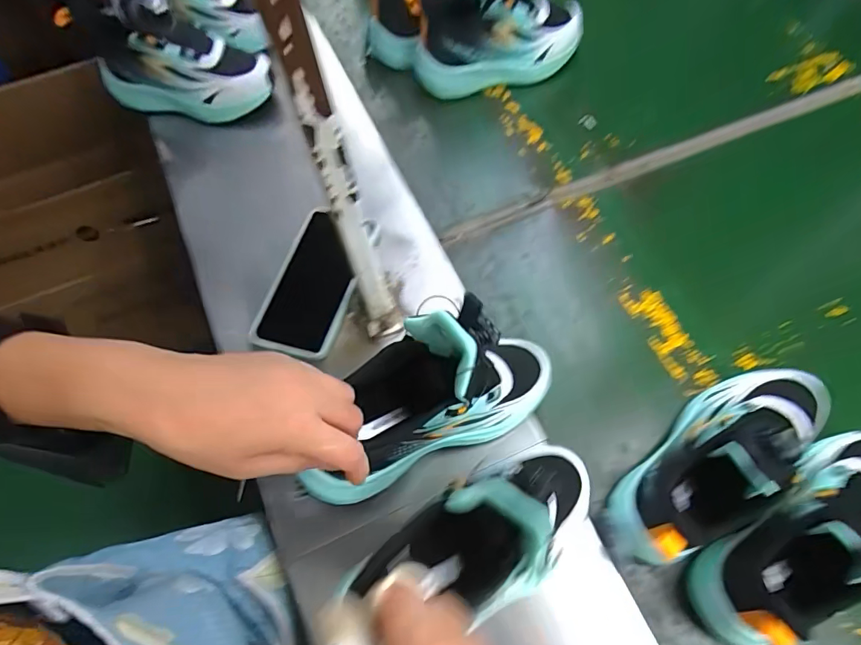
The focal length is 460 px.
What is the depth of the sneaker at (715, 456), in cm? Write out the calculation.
Edges: (803, 370), (633, 561)
Actual size across the view ≈ 20.3 cm
Size in the image = √((803 - 633)² + (561 - 370)²) = 256 px
Distance from the camera = focal length · actual size / size in the image = 460 · 20.3 / 256 = 36.5 cm
